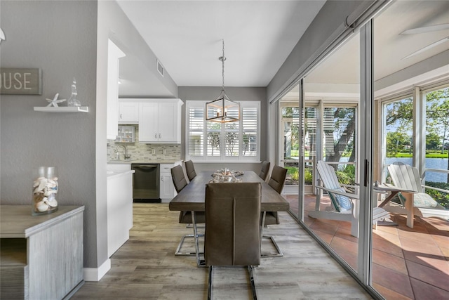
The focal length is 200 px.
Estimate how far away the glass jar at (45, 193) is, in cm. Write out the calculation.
Opposite edges: (43, 166), (43, 214)
Physical span ~ 37.7 cm
Span in pixels = 214 - 166 = 48 px
Depth = focal length * physical span / span in pixels = 200 * 37.7 / 48 = 157.1 cm
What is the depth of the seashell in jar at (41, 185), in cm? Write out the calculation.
Opposite edges: (41, 177), (41, 192)
Physical span ~ 12.3 cm
Span in pixels = 192 - 177 = 15 px
Depth = focal length * physical span / span in pixels = 200 * 12.3 / 15 = 164.0 cm
